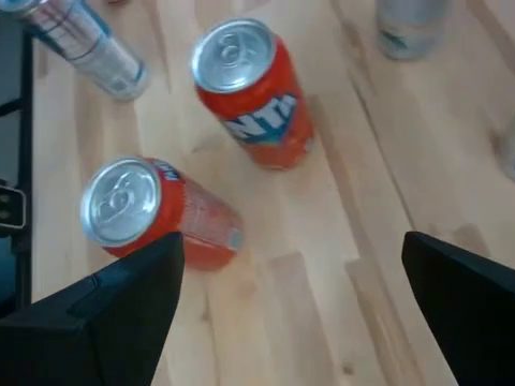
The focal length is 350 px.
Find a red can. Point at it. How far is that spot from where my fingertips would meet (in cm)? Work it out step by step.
Where the fingertips would meet: pixel (302, 249), depth ≈ 10.9 cm
Red can: pixel (248, 89), depth ≈ 20.1 cm
Ahead = object depth − fingertip depth = 20.1 − 10.9 = 9.2 cm
Right of the fingertips ≈ -2.2 cm
Down from the fingertips ≈ -7.7 cm
Straight-line distance = √(ahead² + right² + down²) = √(9.2² + (-2.2)² + (-7.7)²) = 12.2 cm
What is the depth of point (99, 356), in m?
0.062
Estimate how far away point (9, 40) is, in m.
0.485
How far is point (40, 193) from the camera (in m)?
0.383
